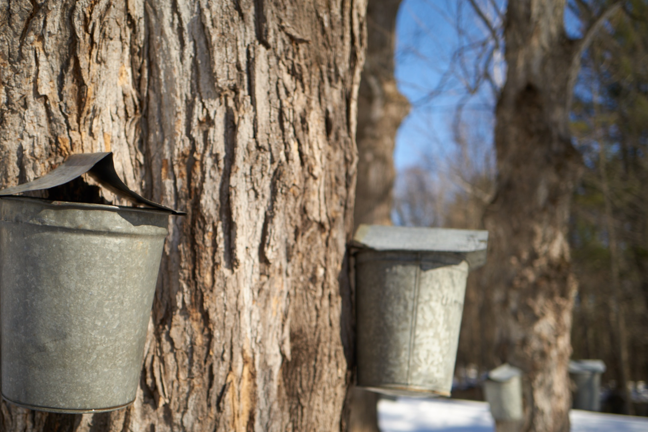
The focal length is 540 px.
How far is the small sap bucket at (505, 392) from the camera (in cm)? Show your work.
Opposite edges: (505, 363), (505, 420)
Actual size ≈ 38.6 cm
Apparent size = 420 - 363 = 57 px
Depth = focal length * actual size / apparent size = 540 * 38.6 / 57 = 365.7 cm
